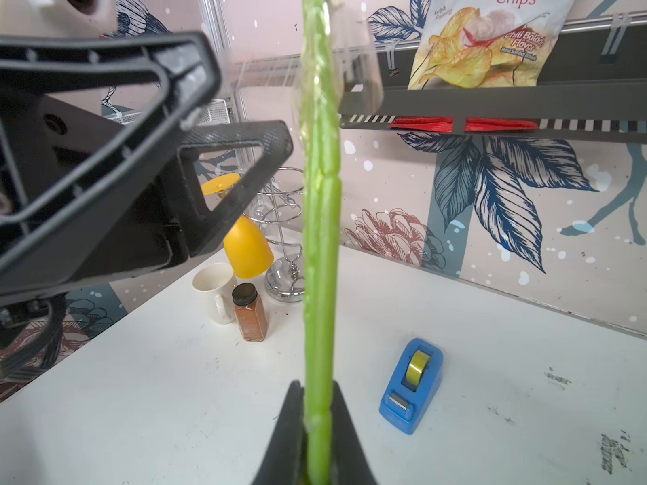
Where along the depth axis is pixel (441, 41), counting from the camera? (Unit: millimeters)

382mm

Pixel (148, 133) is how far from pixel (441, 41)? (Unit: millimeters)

443mm

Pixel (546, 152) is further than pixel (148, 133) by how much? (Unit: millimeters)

398mm

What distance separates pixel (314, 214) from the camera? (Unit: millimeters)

65mm

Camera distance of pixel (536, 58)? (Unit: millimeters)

326mm

